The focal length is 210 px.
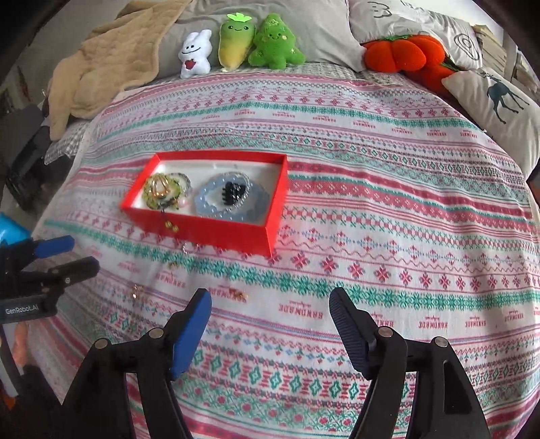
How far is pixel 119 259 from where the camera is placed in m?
0.22

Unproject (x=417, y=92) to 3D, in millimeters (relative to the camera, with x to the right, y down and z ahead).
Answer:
(293, -290, 258)

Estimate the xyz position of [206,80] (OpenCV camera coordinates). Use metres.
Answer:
(-0.156, -0.381, 0.381)

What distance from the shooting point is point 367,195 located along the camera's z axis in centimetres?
22.7

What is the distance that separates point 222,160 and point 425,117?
367 mm

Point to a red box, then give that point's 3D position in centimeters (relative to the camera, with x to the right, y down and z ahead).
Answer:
(210, 232), at (-5.8, -0.5, 19.5)

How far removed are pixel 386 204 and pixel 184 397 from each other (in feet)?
0.98

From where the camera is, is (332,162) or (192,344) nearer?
(192,344)

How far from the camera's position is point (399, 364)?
2.08 inches

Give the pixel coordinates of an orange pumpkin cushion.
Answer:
[405,54]

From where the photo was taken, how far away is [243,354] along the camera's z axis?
0.16 meters

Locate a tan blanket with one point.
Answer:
(112, 60)

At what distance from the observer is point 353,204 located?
22.5cm

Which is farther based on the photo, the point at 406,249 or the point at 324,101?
the point at 324,101

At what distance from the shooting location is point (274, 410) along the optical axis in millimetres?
131

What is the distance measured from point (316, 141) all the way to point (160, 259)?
0.27 metres

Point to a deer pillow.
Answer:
(499, 97)

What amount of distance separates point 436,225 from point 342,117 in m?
0.24

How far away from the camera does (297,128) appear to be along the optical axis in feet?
1.01

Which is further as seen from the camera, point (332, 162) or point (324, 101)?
point (324, 101)

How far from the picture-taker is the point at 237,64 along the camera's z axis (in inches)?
18.54
